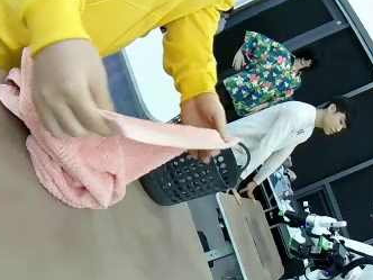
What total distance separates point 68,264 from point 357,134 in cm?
455.1

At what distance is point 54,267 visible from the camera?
0.582 meters

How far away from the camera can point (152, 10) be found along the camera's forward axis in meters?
0.769

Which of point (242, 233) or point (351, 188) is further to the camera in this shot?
point (351, 188)

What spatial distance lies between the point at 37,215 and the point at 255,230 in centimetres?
205.1

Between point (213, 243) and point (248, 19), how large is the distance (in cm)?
372.5

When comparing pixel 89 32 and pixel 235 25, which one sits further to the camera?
pixel 235 25

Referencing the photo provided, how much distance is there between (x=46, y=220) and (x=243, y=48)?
282.9cm

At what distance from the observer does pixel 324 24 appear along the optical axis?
16.066 ft

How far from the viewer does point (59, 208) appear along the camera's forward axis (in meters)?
0.664

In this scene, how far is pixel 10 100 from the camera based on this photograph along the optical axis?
650mm

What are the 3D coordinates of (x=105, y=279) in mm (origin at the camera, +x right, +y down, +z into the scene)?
(-145, 248, 689)

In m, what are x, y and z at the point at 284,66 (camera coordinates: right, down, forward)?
(0.772, -0.584, 3.127)

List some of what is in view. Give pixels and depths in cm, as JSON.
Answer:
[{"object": "towel", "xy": [91, 153], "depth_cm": 62.8}]

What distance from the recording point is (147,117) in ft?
4.356

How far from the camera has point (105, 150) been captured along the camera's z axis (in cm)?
63.3

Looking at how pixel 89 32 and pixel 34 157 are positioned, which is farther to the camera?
pixel 89 32

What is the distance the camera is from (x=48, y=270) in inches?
22.29
